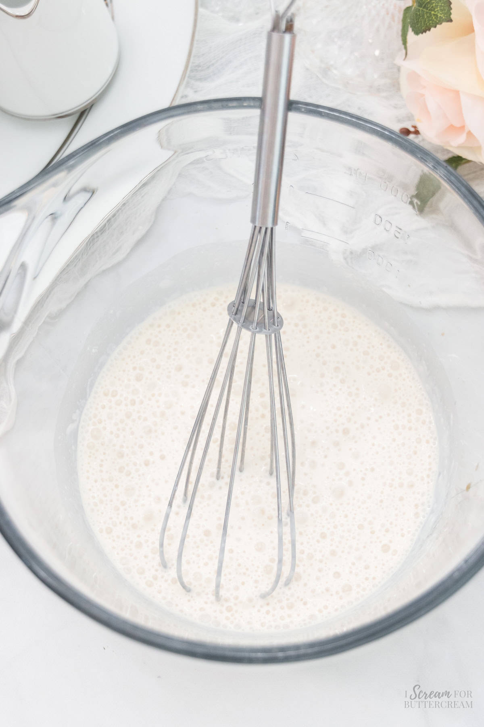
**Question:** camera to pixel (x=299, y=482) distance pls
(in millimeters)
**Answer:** 468 millimeters

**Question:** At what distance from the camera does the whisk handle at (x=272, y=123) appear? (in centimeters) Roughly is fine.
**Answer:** 33 centimeters

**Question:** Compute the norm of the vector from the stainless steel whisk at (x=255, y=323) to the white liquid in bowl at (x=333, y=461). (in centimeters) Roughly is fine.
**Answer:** 10 centimeters

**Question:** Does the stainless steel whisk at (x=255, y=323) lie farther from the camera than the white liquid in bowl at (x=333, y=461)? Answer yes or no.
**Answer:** no

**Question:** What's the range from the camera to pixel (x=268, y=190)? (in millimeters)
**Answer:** 342 millimeters

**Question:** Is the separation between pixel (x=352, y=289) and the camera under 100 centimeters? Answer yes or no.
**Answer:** yes

